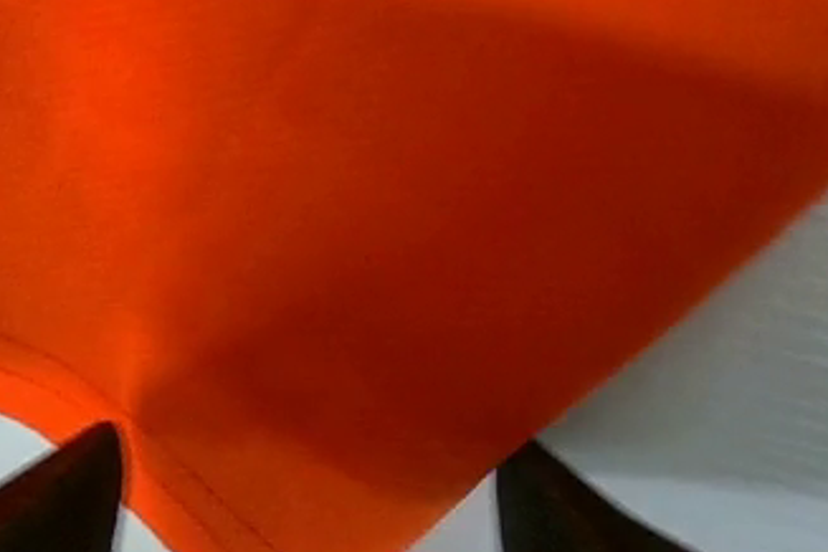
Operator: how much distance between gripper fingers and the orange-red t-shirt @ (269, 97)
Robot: Looks like 5.4 centimetres.
